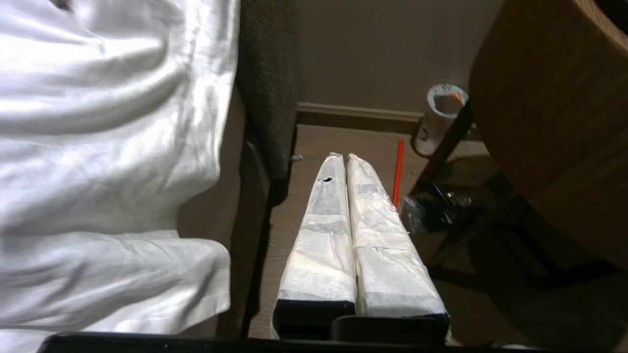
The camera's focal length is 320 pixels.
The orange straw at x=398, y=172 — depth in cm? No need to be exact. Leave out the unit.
85

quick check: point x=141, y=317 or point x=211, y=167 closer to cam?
point x=141, y=317

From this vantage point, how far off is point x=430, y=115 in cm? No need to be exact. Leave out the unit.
74

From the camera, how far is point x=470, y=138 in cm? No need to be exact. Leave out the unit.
88

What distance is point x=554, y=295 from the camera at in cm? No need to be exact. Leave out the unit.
68

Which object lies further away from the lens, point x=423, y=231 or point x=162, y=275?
point x=423, y=231

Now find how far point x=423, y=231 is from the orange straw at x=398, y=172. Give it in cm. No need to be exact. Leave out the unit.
17

